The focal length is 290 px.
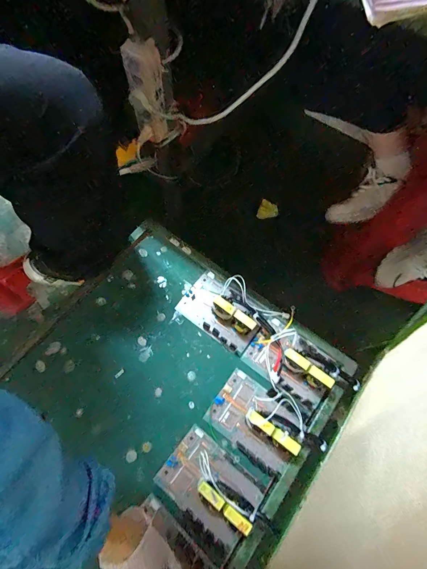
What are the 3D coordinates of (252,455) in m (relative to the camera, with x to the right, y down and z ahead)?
(0.069, 0.306, 0.520)

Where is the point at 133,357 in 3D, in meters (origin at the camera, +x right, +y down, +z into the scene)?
(-0.159, 0.146, 0.581)

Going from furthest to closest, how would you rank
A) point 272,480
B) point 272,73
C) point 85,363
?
point 85,363 → point 272,480 → point 272,73

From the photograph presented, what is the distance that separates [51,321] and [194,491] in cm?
42.1

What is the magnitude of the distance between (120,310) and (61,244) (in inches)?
7.80

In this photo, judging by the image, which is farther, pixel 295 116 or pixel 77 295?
pixel 295 116

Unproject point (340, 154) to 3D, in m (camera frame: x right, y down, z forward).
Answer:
(0.315, -0.323, 0.723)

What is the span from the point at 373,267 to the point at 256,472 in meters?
0.520

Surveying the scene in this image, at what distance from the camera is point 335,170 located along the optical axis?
0.743 m

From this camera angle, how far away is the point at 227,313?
1.848ft

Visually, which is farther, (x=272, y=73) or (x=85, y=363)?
(x=85, y=363)

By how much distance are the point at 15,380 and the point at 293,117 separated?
2.844 ft

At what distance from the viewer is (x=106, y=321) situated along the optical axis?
1.979 feet

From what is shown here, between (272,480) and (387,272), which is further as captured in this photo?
(387,272)

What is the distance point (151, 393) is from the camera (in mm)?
561

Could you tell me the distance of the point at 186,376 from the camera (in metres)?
0.568

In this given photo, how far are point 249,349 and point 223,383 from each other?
0.084m

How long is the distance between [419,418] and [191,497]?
400 millimetres

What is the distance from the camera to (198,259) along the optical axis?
2.128ft

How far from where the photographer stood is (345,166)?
0.723 m

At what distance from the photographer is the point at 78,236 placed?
661 mm

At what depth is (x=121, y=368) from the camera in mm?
571

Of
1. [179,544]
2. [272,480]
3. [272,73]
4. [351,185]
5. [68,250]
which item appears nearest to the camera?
[272,73]
